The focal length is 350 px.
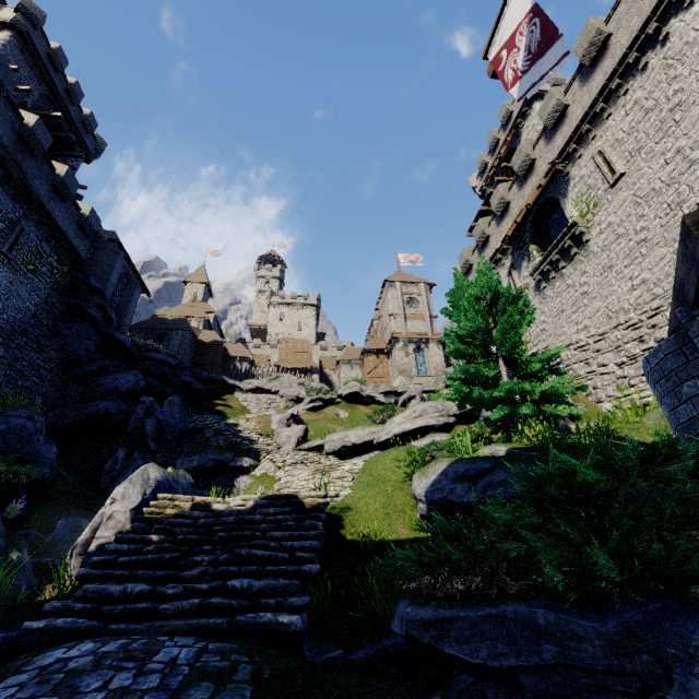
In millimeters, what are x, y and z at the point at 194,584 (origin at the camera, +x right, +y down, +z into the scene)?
(-2358, 3591, 5332)

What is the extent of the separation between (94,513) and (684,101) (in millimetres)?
29810

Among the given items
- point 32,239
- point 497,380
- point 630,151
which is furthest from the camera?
point 32,239

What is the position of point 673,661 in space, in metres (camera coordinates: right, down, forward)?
(2.04, 1.97, 2.21)

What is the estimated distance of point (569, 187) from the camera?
1920 cm

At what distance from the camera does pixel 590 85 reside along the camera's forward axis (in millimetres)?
17469

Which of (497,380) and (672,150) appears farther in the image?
(672,150)

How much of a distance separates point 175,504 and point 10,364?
60.4 feet

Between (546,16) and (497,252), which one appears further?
(497,252)

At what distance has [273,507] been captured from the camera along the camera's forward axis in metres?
7.93

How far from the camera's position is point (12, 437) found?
13.3 m

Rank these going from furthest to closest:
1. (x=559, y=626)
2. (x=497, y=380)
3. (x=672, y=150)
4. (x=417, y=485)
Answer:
(x=672, y=150)
(x=497, y=380)
(x=417, y=485)
(x=559, y=626)

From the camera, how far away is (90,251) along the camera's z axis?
84.5ft

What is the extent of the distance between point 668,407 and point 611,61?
20.2 m

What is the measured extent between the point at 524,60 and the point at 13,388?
25.8 meters

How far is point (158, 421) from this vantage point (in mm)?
22016

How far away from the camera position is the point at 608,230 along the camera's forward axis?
1661 cm

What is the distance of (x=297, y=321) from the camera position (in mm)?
73250

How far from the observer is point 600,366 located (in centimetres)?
1611

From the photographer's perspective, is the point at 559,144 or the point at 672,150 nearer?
the point at 672,150

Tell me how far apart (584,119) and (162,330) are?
40.8 metres

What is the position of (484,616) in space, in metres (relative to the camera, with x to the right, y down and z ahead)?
(1.13, 2.24, 2.93)

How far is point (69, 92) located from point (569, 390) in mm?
44012
